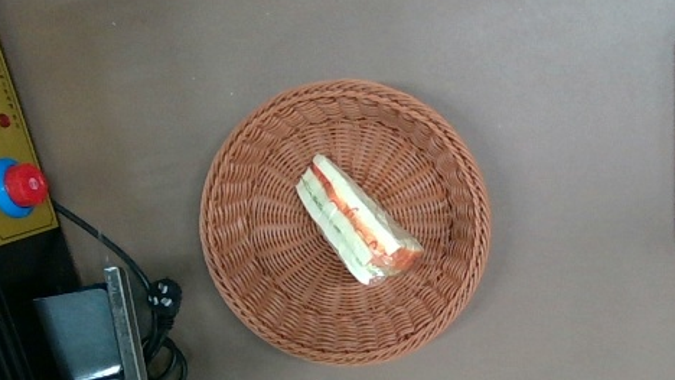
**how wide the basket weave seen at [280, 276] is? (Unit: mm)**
290 mm

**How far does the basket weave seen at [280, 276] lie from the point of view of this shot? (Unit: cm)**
61.0 cm

